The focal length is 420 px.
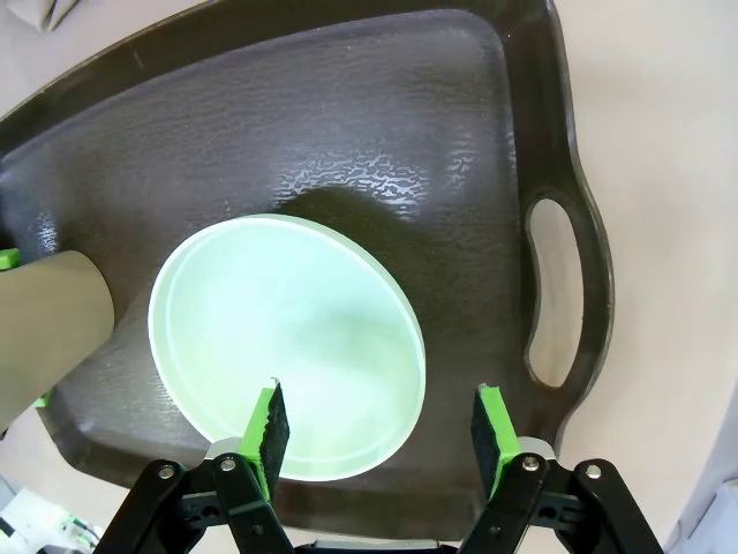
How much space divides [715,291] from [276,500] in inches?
11.31

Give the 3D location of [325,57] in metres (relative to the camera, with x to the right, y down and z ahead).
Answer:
(-0.020, -0.097, 0.160)

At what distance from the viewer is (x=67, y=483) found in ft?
1.158

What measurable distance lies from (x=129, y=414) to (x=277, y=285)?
19.0 cm

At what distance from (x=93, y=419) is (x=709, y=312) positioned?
431mm

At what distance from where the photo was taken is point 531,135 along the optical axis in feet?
0.491

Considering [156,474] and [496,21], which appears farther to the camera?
[496,21]

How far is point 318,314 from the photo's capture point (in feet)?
0.592

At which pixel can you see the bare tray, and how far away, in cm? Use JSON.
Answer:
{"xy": [460, 137], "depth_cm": 16.3}

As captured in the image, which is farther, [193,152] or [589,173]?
[193,152]

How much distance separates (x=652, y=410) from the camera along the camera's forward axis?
0.624ft

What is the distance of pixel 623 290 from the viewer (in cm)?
17.2

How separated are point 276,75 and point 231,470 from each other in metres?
0.157

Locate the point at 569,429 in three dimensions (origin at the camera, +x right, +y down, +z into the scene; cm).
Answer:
(10.9, 7.9, 20.3)

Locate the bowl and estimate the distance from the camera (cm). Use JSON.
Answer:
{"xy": [288, 347], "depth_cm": 18.9}

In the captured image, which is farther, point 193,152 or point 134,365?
point 134,365

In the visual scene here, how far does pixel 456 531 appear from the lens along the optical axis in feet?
0.701

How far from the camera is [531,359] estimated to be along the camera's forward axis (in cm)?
18.8

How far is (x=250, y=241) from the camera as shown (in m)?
0.158
